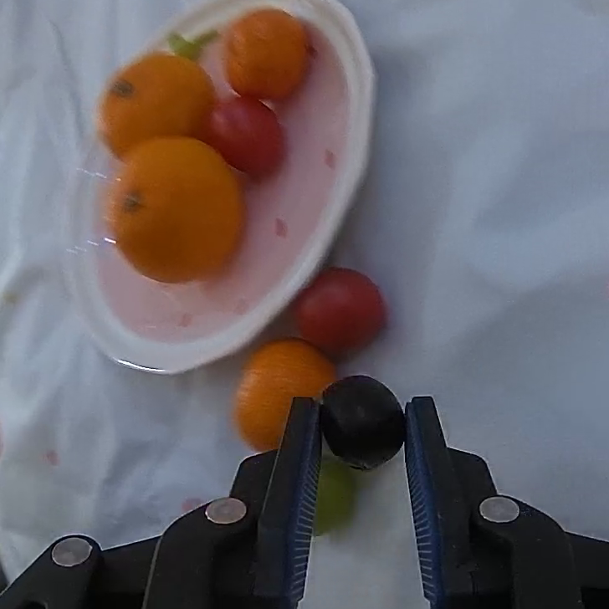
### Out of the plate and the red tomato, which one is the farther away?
The plate.

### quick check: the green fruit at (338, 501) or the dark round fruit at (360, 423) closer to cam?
The dark round fruit.

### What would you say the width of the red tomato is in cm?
2.9 centimetres.

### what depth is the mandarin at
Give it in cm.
17.4 centimetres.

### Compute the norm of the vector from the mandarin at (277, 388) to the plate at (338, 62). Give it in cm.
13.3 centimetres.

